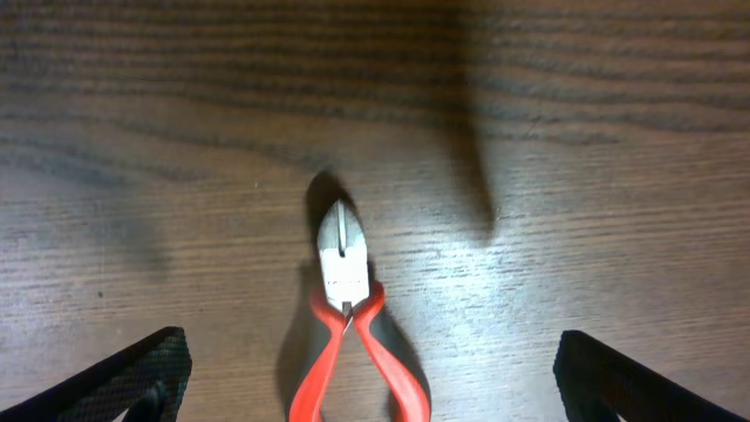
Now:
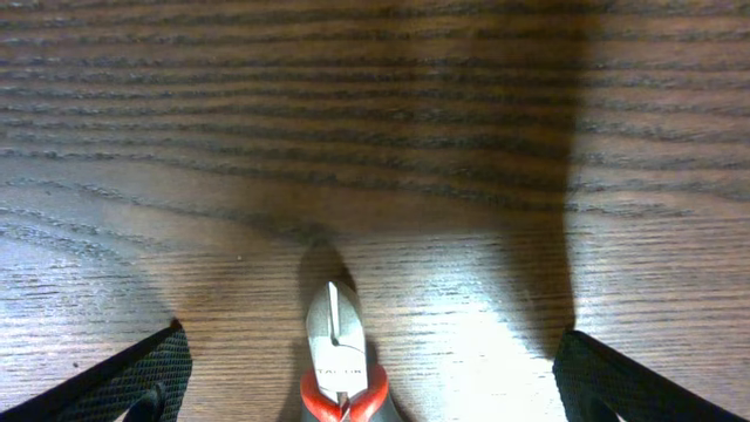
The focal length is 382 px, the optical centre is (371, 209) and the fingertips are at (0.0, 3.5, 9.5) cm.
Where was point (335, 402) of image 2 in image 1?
[341, 312]
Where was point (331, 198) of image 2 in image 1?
[338, 129]
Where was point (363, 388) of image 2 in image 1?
[365, 296]
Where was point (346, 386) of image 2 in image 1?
[350, 296]
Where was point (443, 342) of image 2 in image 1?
[429, 260]
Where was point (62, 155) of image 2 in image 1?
[97, 90]
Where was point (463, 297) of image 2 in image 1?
[446, 217]
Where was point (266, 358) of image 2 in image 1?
[276, 280]
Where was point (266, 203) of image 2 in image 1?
[282, 134]
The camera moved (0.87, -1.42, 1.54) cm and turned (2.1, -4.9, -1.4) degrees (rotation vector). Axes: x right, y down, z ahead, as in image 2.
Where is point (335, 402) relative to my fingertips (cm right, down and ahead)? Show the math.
In image 1: (341, 312)
Lens distortion: small
Without the rotation = (341, 312) rotated by (-2.1, 4.9, 1.4) degrees = (371, 326)
Shift in y = 326 - 402 = -76 px
Pixels from centre = 326 - 209 = 117 px
Depth = (focal length × move down - pixels from centre × move ahead) / shift = (382 × (-1.42) - 117 × 1.54) / (-76) = (-542.44 - 180.18) / (-76) = -722.62 / (-76) = 9.5 cm
Right of the camera = (x - centre x) × depth / focal length = (335 - 371) × 9.5 / 382 = -0.9 cm
Down from the camera = (y - centre y) × depth / focal length = (402 - 209) × 9.5 / 382 = 4.8 cm
From the fingertips = (right, down, depth) - fingertips = (-0.9, 4.8, 9.5) - (0.0, 3.5, 9.5) = (-0.9, 1.3, 0.0) cm
Between the fingers? maybe
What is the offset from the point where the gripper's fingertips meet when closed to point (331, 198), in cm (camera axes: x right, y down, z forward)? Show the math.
In image 1: (338, 129)
Lens distortion: small
Without the rotation = (338, 129) rotated by (-2.1, 4.9, 1.4) degrees = (373, 143)
Shift in y = 143 - 198 = -55 px
Pixels from centre = 143 - 209 = -66 px
Depth = (focal length × move down - pixels from centre × move ahead) / shift = (382 × (-1.42) - (-66) × 1.54) / (-55) = (-542.44 - (-101.64)) / (-55) = -440.8 / (-55) = 8.0 cm
Right of the camera = (x - centre x) × depth / focal length = (331 - 371) × 8.0 / 382 = -0.8 cm
Down from the camera = (y - centre y) × depth / focal length = (198 - 209) × 8.0 / 382 = -0.2 cm
From the fingertips = (right, down, depth) - fingertips = (-0.8, -0.2, 8.0) - (0.0, 3.5, 9.5) = (-0.8, -3.7, -1.5) cm
Between the fingers? no
